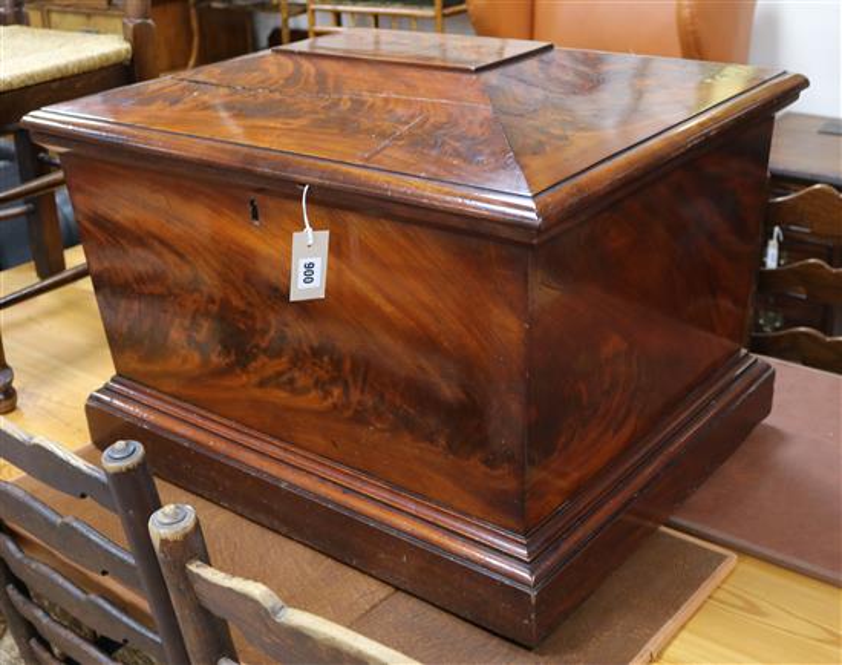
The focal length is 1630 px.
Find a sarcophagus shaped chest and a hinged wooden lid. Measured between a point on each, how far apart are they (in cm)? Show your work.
Sarcophagus shaped chest: pixel (432, 301), depth ≈ 159.9 cm
Hinged wooden lid: pixel (430, 117), depth ≈ 169.7 cm
Gap in the image plane ≈ 19.3 cm
Depth gap = 169.7 - 159.9 = 9.8 cm
Total distance = √(gap in the image plane² + depth gap²) = √(19.3² + 9.8²) = 21.6 cm
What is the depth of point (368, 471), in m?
1.74
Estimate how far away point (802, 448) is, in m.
1.94
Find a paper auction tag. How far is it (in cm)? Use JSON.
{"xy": [308, 265], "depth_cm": 165.2}
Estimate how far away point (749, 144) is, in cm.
183.1
